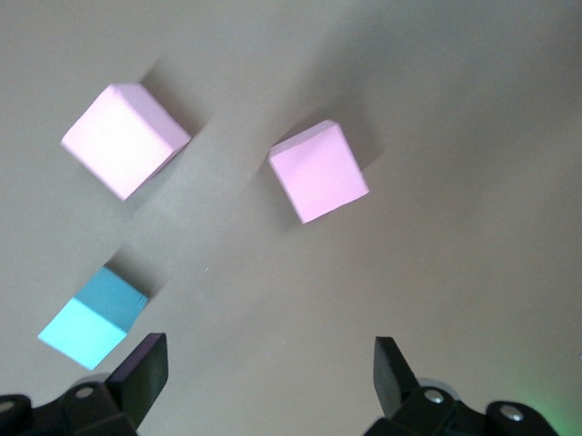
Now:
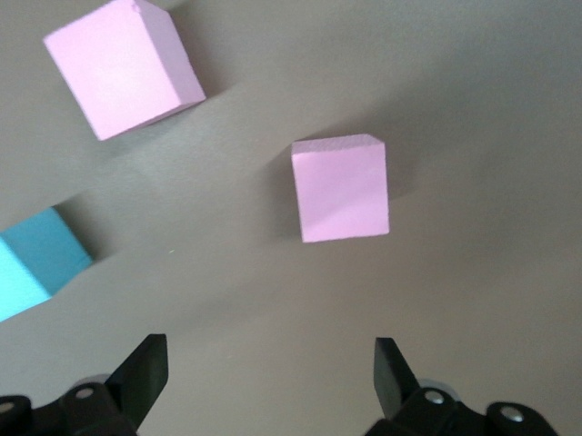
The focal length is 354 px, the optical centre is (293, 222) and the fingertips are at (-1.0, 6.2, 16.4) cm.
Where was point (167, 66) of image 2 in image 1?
[154, 125]
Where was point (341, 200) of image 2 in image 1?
[321, 180]
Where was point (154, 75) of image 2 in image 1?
[146, 137]
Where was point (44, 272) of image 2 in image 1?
[115, 316]
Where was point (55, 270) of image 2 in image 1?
[123, 313]
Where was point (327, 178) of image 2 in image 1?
[303, 167]
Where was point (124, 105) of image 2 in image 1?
[132, 167]
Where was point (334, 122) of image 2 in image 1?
[297, 119]
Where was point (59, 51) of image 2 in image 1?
[74, 144]
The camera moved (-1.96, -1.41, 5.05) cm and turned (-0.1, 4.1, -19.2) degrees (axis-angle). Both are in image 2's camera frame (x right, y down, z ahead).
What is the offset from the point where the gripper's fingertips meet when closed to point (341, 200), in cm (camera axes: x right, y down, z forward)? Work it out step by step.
Match in image 1: (321, 180)
Lens distortion: small
Without the rotation = (321, 180) rotated by (0.1, -4.1, 19.2) degrees = (308, 187)
Disparity in x = 308 - 341 = -33 px
Pixels from centre = 308 - 293 = 15 px
Depth = (focal length · move right - pixels from centre · move ahead) / disparity = (354 · (-1.96) - 15 · 5.05) / (-33) = (-693.84 - 75.75) / (-33) = -769.59 / (-33) = 23.3 cm
Right of the camera = (x - centre x) · depth / focal length = (341 - 293) · 23.3 / 354 = 3.2 cm
Down from the camera = (y - centre y) · depth / focal length = (200 - 222) · 23.3 / 354 = -1.4 cm
Offset = (right, down, depth) - fingertips = (3.2, -1.4, 23.3) - (-1.0, 6.2, 16.4) = (4.2, -7.6, 6.9) cm
Between the fingers? no
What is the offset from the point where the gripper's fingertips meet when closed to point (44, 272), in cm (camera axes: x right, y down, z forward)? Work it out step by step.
Match in image 1: (115, 316)
Lens distortion: small
Without the rotation = (115, 316) rotated by (0.1, -4.1, 19.2) degrees = (60, 249)
Disparity in y = 249 - 272 = -23 px
Pixels from centre = 249 - 222 = 27 px
Depth = (focal length · move down - pixels from centre · move ahead) / disparity = (354 · (-1.41) - 27 · 5.05) / (-23) = (-499.14 - 136.35) / (-23) = -635.49 / (-23) = 27.6 cm
Right of the camera ≈ -19.7 cm
Down from the camera ≈ 4.0 cm
Offset = (right, down, depth) - fingertips = (-19.7, 4.0, 27.6) - (-1.0, 6.2, 16.4) = (-18.7, -2.2, 11.2) cm
Between the fingers? no
